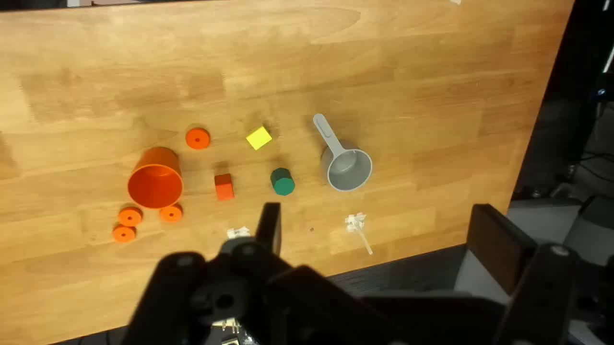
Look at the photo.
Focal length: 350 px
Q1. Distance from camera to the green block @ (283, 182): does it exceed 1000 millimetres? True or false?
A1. false

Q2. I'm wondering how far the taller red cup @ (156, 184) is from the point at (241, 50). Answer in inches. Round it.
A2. 10 inches

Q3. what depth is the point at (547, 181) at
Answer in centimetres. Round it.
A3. 194 centimetres

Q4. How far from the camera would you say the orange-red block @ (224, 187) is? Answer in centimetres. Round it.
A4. 60 centimetres

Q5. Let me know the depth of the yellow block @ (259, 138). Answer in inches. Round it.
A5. 23 inches

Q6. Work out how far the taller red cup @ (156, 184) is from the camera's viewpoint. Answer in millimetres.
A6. 572 millimetres

